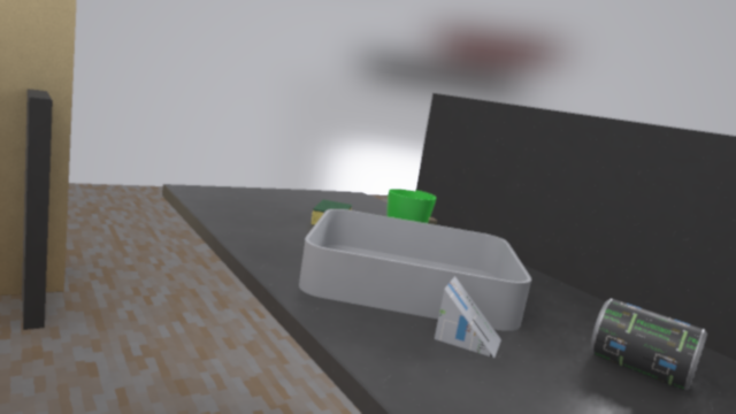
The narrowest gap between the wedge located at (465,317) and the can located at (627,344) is 108 millimetres.
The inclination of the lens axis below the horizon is 12°.
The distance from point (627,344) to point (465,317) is 192 millimetres.
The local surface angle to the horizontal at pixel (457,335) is 90°.
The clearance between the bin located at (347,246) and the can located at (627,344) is 93 millimetres.
